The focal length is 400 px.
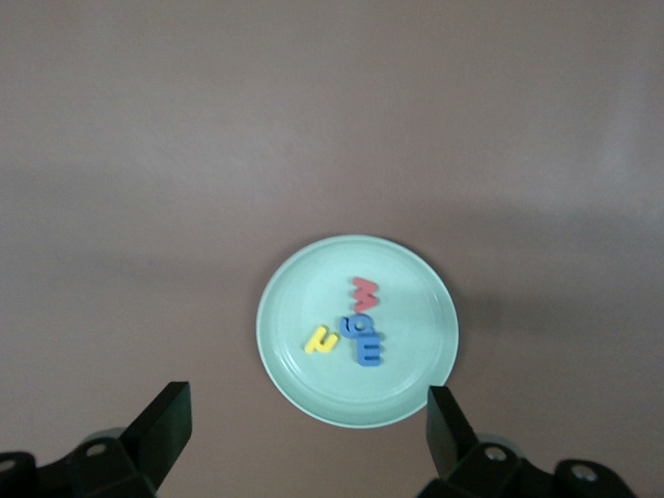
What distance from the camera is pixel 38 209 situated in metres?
0.435

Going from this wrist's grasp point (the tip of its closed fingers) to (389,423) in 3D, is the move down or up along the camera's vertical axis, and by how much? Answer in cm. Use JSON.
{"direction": "down", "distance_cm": 11.1}

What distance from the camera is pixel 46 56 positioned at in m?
0.410

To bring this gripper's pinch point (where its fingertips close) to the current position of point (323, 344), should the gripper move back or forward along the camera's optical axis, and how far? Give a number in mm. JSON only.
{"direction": "forward", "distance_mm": 258}

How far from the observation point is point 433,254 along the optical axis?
0.406 metres

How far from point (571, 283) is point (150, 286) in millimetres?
438

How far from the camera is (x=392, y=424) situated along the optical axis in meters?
0.438

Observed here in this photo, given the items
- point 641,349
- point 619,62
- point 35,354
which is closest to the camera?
point 619,62

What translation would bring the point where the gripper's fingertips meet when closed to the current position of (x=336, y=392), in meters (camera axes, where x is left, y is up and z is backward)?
(-0.012, -0.087, -0.267)

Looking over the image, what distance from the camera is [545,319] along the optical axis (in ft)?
1.330

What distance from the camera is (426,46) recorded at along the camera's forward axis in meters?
0.377

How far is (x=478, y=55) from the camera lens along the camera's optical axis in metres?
0.374

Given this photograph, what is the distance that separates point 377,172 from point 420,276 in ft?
0.365

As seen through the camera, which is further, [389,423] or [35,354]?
[35,354]

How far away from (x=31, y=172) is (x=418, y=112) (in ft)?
1.355

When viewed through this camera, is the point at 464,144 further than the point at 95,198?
No

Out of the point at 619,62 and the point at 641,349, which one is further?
the point at 641,349

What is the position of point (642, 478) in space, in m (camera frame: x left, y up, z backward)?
(-0.324, -0.238, -0.422)

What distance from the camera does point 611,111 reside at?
1.218 feet

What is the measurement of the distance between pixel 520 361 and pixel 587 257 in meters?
0.124

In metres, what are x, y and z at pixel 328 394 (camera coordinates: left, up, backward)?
(0.007, -0.152, -0.431)

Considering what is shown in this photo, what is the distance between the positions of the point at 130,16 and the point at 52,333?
0.355 meters

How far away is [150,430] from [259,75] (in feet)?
1.178

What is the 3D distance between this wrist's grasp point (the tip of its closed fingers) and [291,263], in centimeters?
23.9

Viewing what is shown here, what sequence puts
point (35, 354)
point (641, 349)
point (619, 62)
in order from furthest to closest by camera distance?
point (35, 354), point (641, 349), point (619, 62)

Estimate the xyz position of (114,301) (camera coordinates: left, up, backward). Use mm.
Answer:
(246, -54, -445)

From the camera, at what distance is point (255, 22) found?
38.7 centimetres
